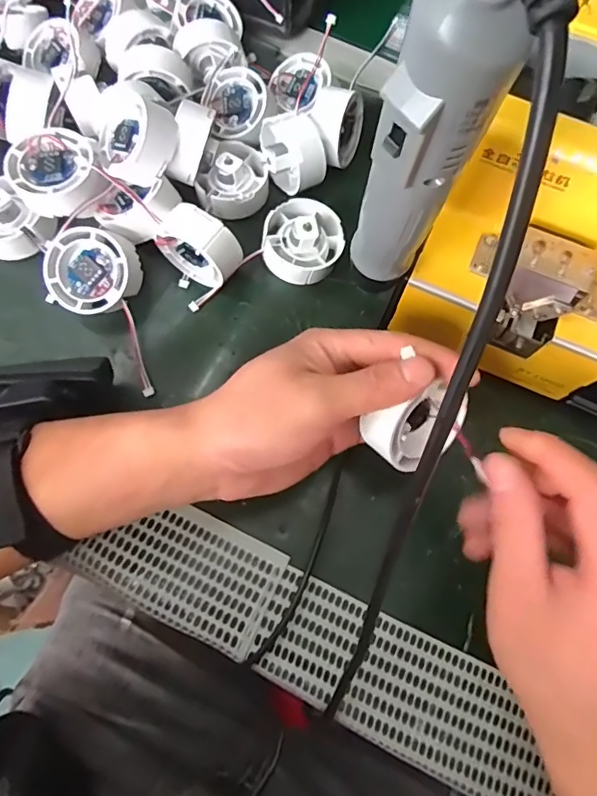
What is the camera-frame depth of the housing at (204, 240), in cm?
34.3
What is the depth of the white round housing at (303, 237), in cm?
35.4
